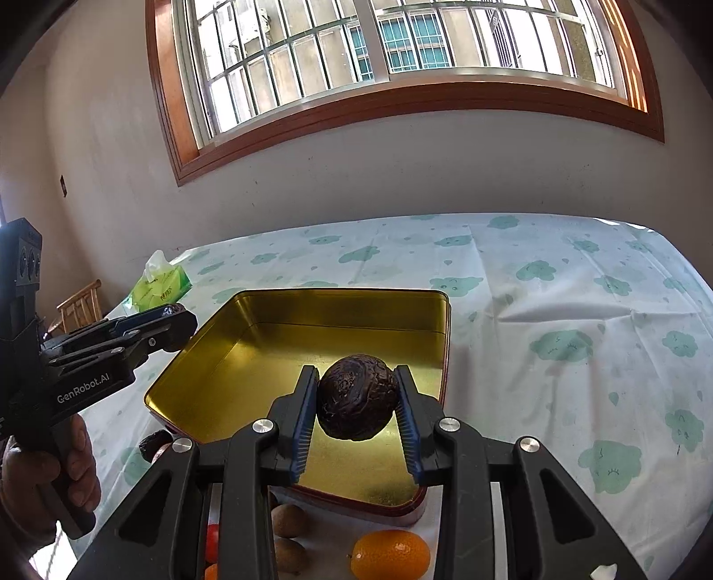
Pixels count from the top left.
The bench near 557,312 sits 9.0 inches from the camera.
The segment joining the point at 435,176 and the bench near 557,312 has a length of 17.7 inches.
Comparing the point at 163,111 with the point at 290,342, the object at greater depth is the point at 163,111.
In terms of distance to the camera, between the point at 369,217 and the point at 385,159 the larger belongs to the point at 369,217.
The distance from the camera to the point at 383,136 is 21.5 inches.
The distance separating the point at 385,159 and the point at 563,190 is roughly 17.2 inches.
